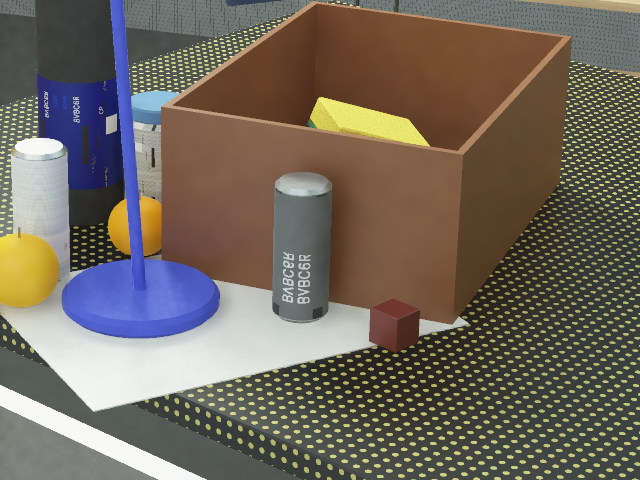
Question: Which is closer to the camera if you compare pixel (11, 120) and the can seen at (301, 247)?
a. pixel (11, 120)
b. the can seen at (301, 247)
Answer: b.

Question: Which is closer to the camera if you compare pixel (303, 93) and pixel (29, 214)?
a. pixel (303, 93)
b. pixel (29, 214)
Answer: b.

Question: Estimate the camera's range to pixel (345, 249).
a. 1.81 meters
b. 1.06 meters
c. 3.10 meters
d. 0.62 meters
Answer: a.

